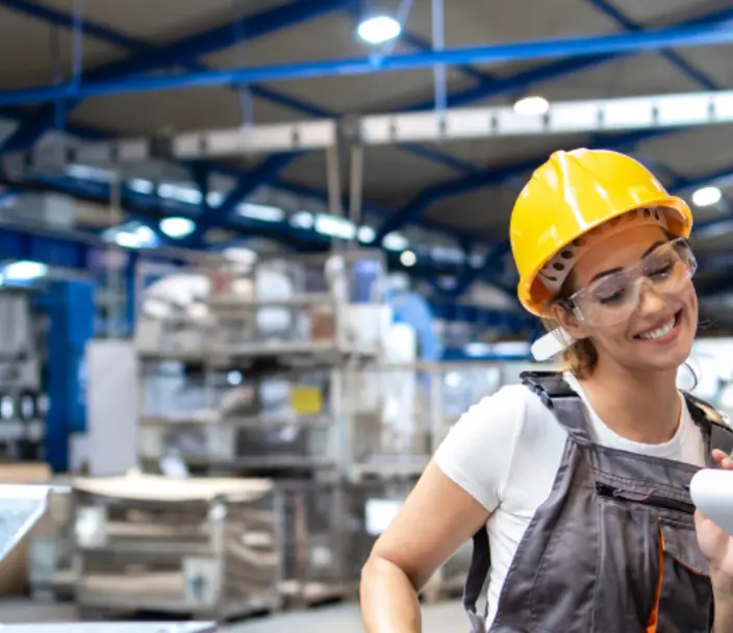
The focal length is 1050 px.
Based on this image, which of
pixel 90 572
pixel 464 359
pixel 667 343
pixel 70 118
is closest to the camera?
pixel 667 343

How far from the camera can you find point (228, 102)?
34.0 feet

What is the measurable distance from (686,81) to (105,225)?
6.41m

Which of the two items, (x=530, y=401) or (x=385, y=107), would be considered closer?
(x=530, y=401)

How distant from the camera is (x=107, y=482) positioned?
6562 millimetres

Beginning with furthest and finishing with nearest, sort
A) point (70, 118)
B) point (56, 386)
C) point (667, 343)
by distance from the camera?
point (70, 118) → point (56, 386) → point (667, 343)

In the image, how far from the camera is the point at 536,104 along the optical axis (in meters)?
6.51

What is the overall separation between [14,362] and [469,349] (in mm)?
7444

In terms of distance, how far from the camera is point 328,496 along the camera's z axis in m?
6.82

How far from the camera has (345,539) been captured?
6824mm

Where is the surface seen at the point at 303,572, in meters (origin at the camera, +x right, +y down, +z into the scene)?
(-0.41, 1.66, 6.82)

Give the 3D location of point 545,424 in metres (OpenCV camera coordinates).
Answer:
(0.25, 0.15, 1.45)

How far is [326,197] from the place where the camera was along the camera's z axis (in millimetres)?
14484

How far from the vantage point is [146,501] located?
6.09 metres

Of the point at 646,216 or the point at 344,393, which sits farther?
the point at 344,393

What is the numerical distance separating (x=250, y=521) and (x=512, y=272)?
11897 mm

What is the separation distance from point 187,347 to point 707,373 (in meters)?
3.49

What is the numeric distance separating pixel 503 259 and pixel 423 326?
7.92 m

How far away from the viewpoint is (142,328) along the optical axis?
281 inches

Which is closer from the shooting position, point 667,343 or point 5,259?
point 667,343

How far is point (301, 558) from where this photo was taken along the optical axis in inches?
269

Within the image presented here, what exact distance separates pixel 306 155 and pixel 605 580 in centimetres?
1131

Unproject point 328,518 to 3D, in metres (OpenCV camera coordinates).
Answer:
(-0.25, 1.31, 6.83)
